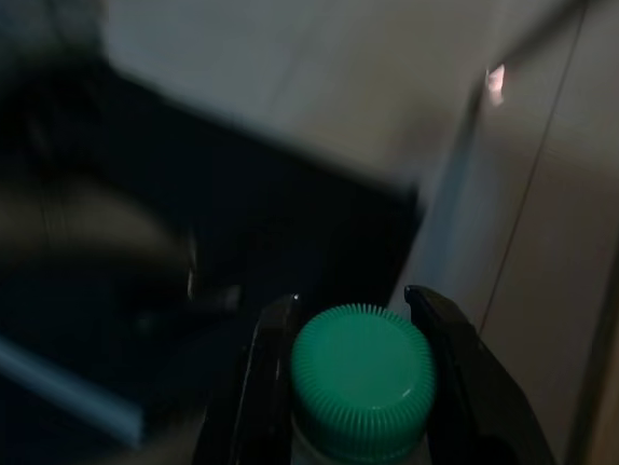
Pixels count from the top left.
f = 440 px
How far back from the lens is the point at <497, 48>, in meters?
0.956 meters.

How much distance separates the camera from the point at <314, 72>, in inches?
Depth: 38.2 inches.

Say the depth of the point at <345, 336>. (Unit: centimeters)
Depth: 8.5 centimeters.

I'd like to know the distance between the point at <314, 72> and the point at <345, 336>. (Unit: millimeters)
roughly 965 millimeters

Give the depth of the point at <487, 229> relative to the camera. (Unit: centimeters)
Somewhere near 86.7 centimeters.

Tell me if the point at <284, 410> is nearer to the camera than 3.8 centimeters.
No.

